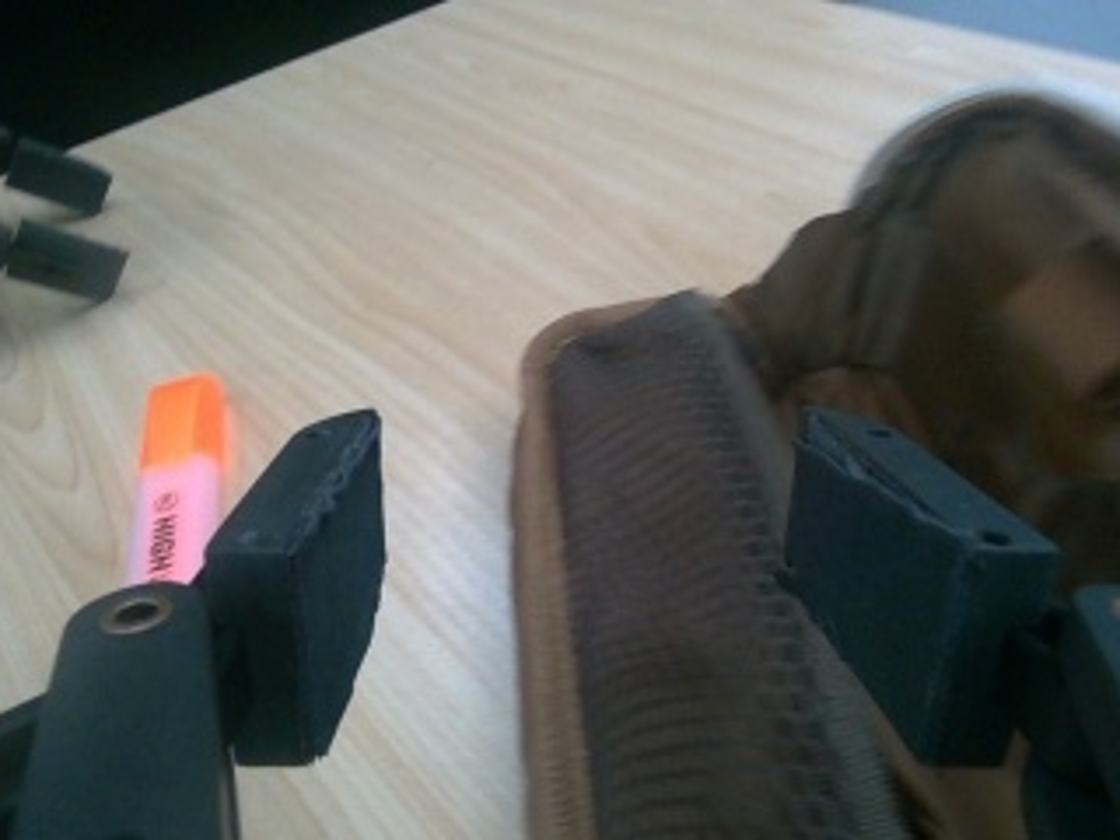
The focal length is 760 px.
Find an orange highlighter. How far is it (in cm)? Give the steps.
Pixel: (183, 463)
Edge pixels: (142, 476), (218, 485)
Size in the image = √((218 - 142)² + (485 - 476)²) = 77 px
Physical size ≈ 2.4 cm
Distance from the camera = focal length · physical size / size in the image = 760 · 2.4 / 77 = 23.7 cm
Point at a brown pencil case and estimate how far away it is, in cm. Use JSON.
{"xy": [1016, 309], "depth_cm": 14.5}
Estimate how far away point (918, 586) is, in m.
0.074
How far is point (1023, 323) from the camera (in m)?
0.143
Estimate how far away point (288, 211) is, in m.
0.361
